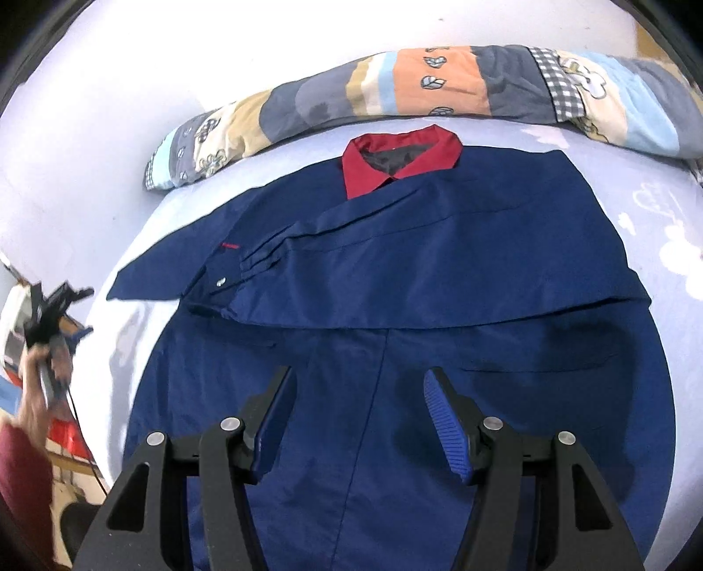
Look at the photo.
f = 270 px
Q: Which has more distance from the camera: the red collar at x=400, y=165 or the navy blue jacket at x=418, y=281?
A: the red collar
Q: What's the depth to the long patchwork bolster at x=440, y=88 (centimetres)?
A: 33.8 centimetres
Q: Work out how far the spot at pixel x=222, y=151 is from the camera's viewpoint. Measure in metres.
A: 0.565 metres
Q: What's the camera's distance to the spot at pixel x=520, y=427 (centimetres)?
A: 13.6 centimetres
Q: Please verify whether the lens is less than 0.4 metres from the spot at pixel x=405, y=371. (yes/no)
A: yes
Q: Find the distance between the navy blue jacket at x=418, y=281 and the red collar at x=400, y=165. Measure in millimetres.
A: 189 millimetres
